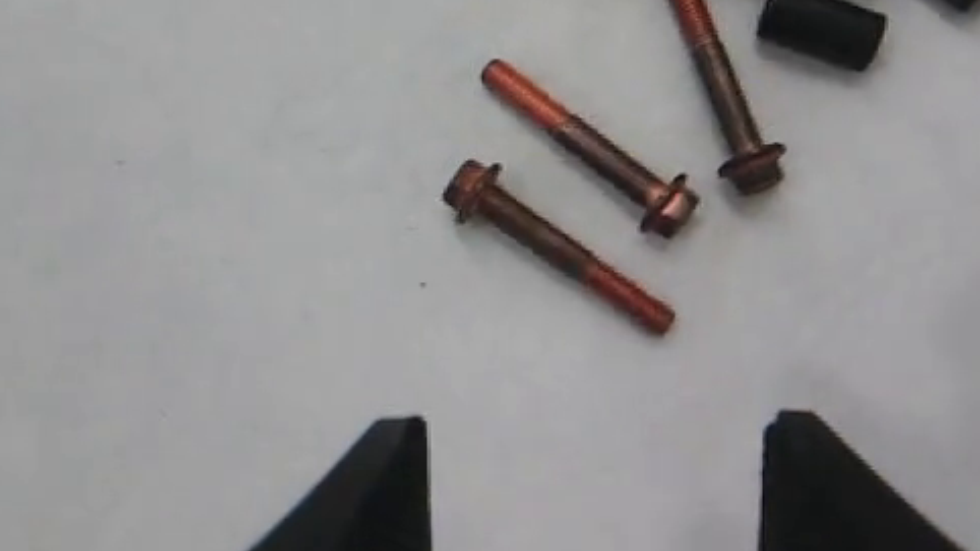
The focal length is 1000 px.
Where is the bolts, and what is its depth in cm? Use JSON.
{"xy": [564, 253], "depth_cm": 28.3}
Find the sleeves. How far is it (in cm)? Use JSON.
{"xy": [824, 25], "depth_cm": 29.1}
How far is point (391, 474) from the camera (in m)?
0.101
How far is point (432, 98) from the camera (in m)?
0.301
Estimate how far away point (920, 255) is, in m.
0.296
